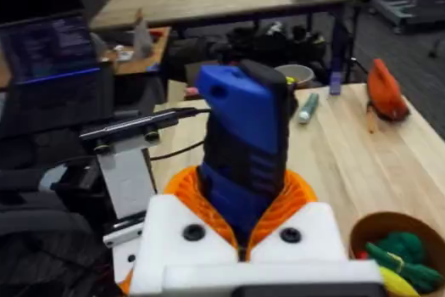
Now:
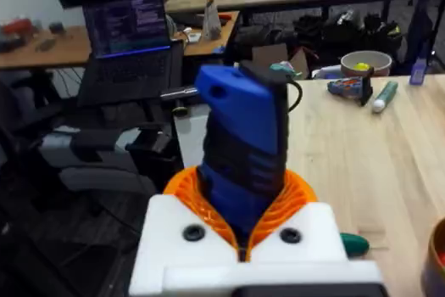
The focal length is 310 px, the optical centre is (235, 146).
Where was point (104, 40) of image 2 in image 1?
[25, 64]
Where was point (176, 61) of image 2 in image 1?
[108, 83]
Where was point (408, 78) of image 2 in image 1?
[328, 89]
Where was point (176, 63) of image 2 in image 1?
[108, 85]
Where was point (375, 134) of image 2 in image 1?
[302, 144]
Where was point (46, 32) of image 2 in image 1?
out of view
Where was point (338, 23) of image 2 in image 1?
[269, 34]
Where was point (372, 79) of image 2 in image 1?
[296, 92]
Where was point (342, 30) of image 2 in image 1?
[272, 41]
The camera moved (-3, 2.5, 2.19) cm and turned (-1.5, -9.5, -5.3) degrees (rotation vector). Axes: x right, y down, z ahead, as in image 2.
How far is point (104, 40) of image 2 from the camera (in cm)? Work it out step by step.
In image 1: (25, 64)
Lens distortion: small
Corrected for the turn = (25, 64) rotated by (1.5, 9.5, 5.3) degrees = (100, 48)
Shift in y = 48 - 40 = 8 px, too small to triangulate
Depth: about 118.2 cm
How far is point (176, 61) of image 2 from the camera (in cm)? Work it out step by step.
In image 1: (108, 83)
Lens distortion: small
Corrected for the turn = (108, 83) rotated by (1.5, 9.5, 5.3) degrees = (170, 69)
Shift in y = 69 - 61 = 8 px, too small to triangulate
Depth: about 113.6 cm
